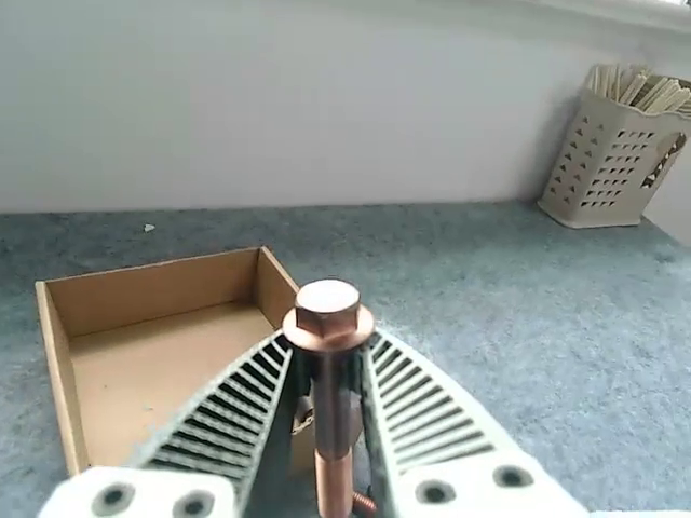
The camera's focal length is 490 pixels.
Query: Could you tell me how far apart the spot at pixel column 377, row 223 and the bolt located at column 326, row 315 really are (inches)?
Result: Between the spot at pixel column 377, row 223 and the bolt located at column 326, row 315, the distance is 17.0 in.
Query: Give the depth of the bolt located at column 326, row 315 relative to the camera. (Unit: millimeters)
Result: The estimated depth of the bolt located at column 326, row 315 from the camera is 108 mm.
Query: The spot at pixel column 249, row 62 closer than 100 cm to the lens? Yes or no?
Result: Yes.
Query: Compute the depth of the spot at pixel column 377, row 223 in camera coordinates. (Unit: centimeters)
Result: The distance between the lens and the spot at pixel column 377, row 223 is 53.5 cm.
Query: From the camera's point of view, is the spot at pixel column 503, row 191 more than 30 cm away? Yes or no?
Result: Yes.
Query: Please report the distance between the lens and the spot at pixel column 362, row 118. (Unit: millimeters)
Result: Along the camera's viewing axis, the spot at pixel column 362, row 118 is 496 mm out.
